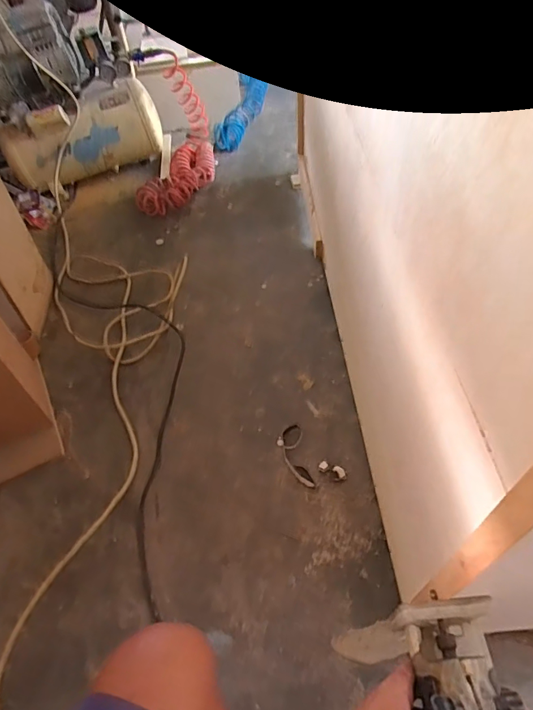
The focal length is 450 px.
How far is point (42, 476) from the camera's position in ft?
2.90

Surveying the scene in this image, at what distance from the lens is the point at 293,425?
91.6cm

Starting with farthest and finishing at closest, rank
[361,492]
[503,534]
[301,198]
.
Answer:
[301,198], [361,492], [503,534]

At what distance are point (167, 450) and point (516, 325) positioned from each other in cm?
73.7

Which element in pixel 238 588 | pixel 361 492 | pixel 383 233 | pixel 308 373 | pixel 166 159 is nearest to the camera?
pixel 383 233

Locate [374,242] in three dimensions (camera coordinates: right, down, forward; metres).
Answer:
(0.160, -0.166, 0.659)

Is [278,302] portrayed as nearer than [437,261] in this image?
No

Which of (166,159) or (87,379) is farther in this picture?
(166,159)

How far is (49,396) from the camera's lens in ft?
3.33

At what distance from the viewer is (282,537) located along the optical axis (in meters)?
0.78

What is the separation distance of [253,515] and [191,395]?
11.76 inches

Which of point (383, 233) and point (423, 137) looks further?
point (383, 233)

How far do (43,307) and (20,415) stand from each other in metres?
0.40

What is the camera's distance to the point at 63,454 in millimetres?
914

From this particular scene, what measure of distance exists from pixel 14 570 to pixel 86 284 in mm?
730

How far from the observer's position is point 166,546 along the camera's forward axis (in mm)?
780

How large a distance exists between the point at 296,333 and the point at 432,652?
739mm

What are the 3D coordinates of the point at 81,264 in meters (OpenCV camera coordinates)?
(-0.535, -0.263, 1.293)

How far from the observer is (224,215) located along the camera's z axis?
1465 mm

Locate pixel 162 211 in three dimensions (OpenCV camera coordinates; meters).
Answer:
(-0.339, -0.470, 1.457)

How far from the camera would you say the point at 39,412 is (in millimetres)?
891

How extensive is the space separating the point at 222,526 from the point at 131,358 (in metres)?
0.47

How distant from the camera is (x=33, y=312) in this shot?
1.12m
